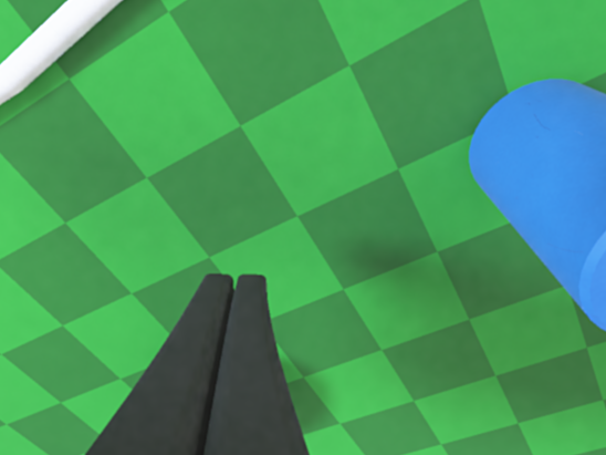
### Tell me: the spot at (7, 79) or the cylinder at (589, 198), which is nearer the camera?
The cylinder at (589, 198)

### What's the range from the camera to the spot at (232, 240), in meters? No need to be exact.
0.13 m

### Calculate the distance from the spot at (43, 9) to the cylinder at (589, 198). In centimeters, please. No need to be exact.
12 cm

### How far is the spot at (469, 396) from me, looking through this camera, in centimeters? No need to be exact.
17 cm

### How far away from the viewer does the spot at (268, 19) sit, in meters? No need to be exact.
0.10 m

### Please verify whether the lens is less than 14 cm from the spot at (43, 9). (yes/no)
Yes

